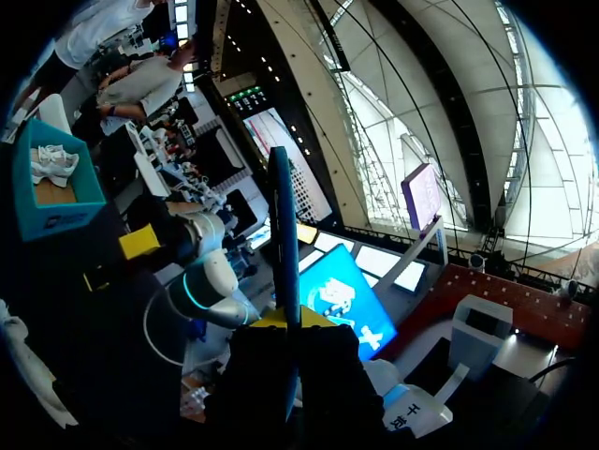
> For this photo, is the point at (x=198, y=268) or the insole @ (x=284, y=244) closer to the camera?
(a) the insole @ (x=284, y=244)
(b) the point at (x=198, y=268)
a
> For this photo, is the point at (x=360, y=102) or the point at (x=410, y=368) closer to the camera?
(a) the point at (x=360, y=102)
(b) the point at (x=410, y=368)
b
> For this photo, is the point at (x=362, y=117) or the point at (x=263, y=102) closer to the camera?
(a) the point at (x=263, y=102)
(b) the point at (x=362, y=117)
b
> For this image, determine the depth of the point at (x=310, y=192).
(a) 7.0 m
(b) 3.9 m
a
> How far into the scene is the point at (x=188, y=108), counting from the camera?
(a) 2.7 m
(b) 5.7 m
(c) 11.9 m
(d) 25.0 m
b
> Please give distance of the insole @ (x=284, y=244) from the point at (x=360, y=102).
(a) 12.9 m
(b) 24.5 m
(c) 6.7 m
c
